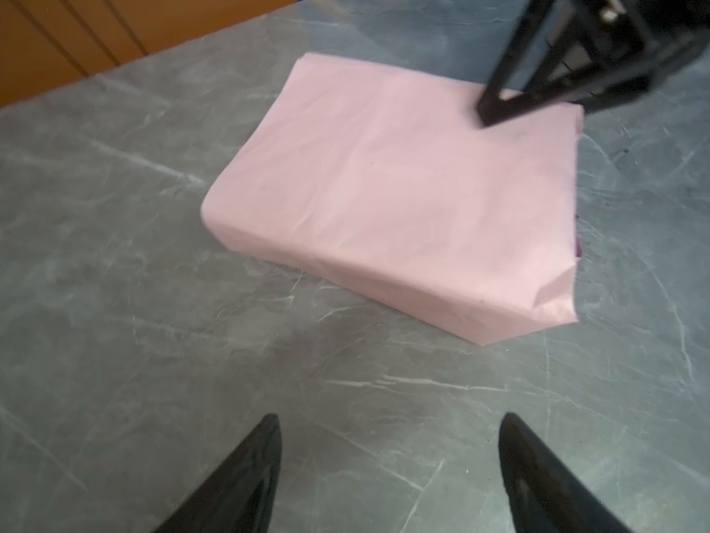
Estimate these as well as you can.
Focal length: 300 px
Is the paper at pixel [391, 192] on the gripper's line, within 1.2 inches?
No

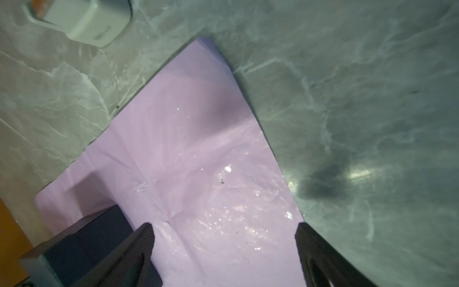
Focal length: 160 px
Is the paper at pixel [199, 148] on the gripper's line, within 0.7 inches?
No

